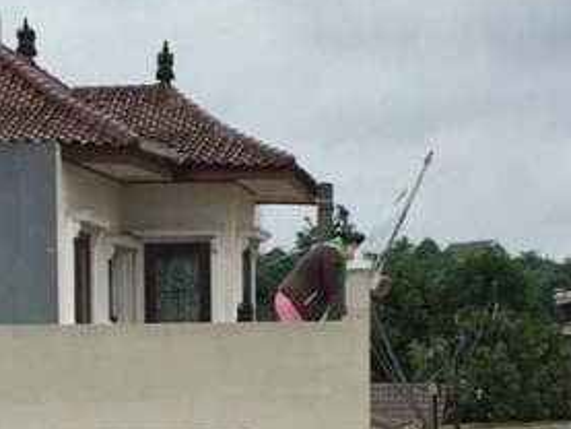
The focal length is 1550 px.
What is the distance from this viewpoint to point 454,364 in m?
44.2

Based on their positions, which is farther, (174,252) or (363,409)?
(174,252)

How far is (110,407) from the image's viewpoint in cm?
1183

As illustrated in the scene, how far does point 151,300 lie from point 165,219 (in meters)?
0.95

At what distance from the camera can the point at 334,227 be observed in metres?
14.2

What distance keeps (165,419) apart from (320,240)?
9.92 feet

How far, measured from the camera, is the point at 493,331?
45.8 metres

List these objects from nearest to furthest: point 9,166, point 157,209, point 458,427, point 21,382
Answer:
point 21,382, point 9,166, point 157,209, point 458,427

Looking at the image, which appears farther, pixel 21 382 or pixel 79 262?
pixel 79 262

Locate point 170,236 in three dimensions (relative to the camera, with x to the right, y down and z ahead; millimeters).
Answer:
(-1319, 248, 17666)

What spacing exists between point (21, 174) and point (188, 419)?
3803 millimetres

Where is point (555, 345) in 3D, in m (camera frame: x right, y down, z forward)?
(8.03, 3.90, 46.18)

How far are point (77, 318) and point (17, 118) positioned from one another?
6.87 feet

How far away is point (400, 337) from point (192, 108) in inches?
1142

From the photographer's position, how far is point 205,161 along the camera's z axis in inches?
671

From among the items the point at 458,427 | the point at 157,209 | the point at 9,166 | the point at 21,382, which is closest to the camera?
the point at 21,382

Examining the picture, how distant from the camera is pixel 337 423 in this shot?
12.0 metres

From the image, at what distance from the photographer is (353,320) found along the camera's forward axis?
12.1 metres

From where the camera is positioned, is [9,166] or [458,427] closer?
[9,166]

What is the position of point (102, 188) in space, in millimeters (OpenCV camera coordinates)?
(-1966, -276, 16569)

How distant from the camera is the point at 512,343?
45786 millimetres

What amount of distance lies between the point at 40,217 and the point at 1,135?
0.92m

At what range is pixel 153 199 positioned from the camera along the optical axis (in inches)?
696
